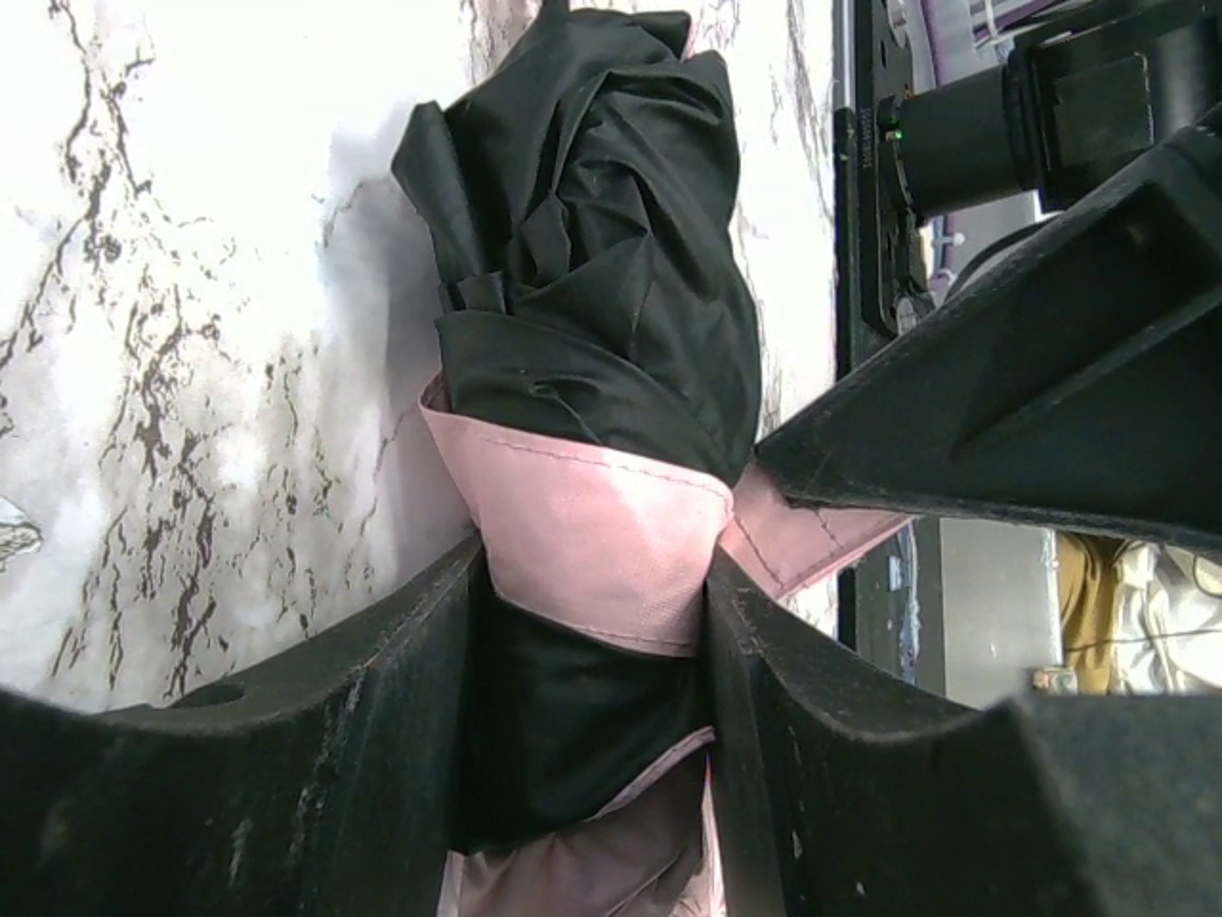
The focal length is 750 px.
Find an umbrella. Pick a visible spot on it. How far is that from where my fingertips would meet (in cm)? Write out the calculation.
Where the fingertips would meet: pixel (583, 561), depth ≈ 14.9 cm
Umbrella: pixel (592, 409), depth ≈ 11.6 cm
Forward = object depth - fingertip depth = 11.6 - 14.9 = -3.3 cm
Right of the fingertips ≈ 0.3 cm
Down from the fingertips ≈ -2.8 cm
Straight-line distance = √(forward² + right² + down²) = √((-3.3)² + 0.3² + (-2.8)²) = 4.3 cm
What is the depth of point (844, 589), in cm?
32.2
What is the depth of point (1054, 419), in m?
0.130
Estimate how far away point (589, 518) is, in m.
0.117
